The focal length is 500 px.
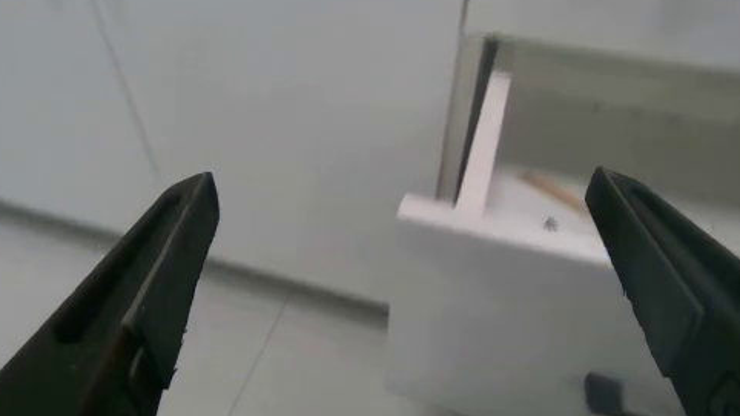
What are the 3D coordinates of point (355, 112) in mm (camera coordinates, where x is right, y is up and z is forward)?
(-16, 99, 523)

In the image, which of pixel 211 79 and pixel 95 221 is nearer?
pixel 211 79

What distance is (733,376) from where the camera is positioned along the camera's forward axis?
0.260 feet

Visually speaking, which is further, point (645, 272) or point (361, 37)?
point (361, 37)

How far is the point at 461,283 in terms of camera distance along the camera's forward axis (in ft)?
0.94

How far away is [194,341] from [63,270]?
28.4 centimetres

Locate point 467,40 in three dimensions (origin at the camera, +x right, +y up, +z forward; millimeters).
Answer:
(84, 145, 437)

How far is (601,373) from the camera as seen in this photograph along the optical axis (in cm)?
30.6

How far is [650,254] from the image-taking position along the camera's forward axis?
10.1 centimetres

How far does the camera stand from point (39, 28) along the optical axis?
56.5 cm

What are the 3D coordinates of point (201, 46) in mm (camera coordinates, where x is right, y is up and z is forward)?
(-175, 167, 519)

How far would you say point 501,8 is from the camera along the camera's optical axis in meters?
0.41

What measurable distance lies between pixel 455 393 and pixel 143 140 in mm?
498

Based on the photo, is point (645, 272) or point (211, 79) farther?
point (211, 79)

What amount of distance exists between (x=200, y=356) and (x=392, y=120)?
516 millimetres

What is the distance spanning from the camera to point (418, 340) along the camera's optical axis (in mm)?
348

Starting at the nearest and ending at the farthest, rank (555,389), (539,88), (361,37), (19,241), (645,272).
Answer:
(645,272) < (555,389) < (361,37) < (539,88) < (19,241)

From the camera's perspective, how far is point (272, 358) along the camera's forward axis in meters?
0.80

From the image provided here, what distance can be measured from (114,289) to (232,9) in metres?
0.45

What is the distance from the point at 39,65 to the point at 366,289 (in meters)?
0.51

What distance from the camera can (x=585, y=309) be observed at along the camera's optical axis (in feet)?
0.88

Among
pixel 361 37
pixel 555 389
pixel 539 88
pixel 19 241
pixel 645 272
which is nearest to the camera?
pixel 645 272

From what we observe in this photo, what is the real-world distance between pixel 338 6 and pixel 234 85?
6.24 inches
